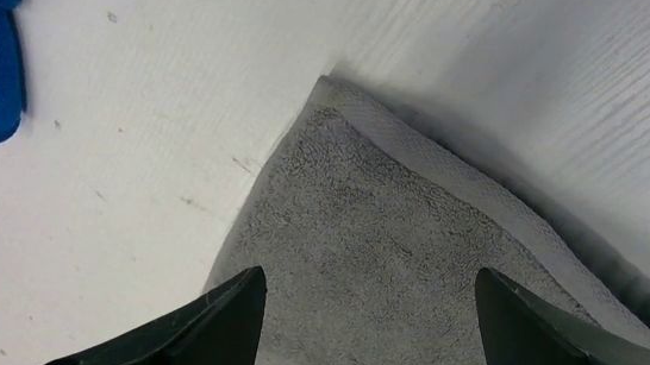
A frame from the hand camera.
How far are the gripper fingertips from the grey towel at 370,227? Approx. 7.3 cm.
Determine whether the blue towel at 5,67 is positioned to the right of the gripper in the frame. Answer yes or no. No.
how far do the fingers have to go forward to get to the blue towel at 5,67 Approx. 11.8 cm.
